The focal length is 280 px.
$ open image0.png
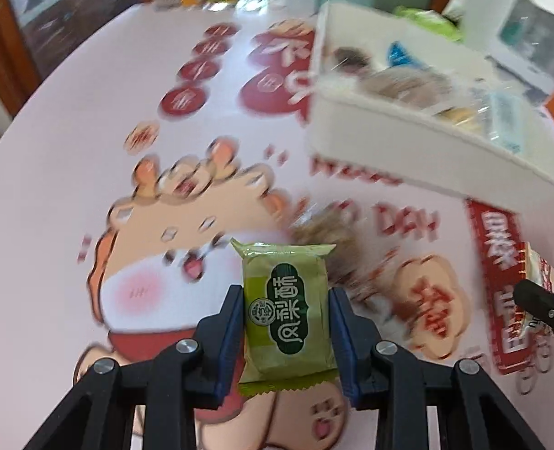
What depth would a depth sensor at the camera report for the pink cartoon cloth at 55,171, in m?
Looks like 0.228 m.

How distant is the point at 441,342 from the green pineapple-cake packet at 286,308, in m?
Around 0.165 m, point to point.

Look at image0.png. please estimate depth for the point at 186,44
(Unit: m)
About 0.346 m from the camera.

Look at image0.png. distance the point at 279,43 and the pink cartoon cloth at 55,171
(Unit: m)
Best guess: 0.350 m.

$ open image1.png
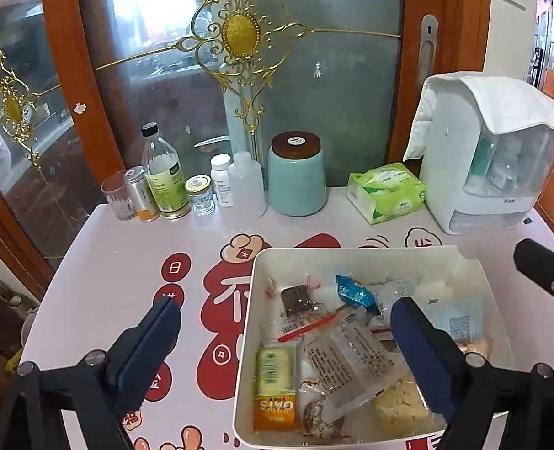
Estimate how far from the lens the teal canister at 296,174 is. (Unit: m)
That's 0.460 m.

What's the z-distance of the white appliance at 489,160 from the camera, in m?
0.358 m or so.

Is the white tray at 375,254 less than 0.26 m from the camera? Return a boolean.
False

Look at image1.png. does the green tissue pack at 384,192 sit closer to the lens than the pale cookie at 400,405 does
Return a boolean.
False

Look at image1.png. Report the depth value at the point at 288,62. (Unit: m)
Somewhere near 0.439 m.

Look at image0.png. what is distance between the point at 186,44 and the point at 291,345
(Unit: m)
Looks like 0.427 m.

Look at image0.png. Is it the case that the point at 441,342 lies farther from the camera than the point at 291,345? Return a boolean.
True

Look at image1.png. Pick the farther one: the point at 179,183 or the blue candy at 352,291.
That would be the point at 179,183.

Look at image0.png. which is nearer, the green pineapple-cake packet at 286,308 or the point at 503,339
The green pineapple-cake packet at 286,308 is nearer the lens.

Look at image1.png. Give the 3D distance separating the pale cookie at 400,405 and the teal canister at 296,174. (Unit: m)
It comes to 0.371 m.

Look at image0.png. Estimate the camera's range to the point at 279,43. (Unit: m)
Close to 0.362 m.

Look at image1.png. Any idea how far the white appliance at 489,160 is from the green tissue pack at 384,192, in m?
About 0.200 m apart.

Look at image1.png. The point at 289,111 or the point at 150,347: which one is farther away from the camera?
The point at 289,111 is deeper.

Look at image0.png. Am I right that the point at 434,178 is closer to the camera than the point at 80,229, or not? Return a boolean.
False

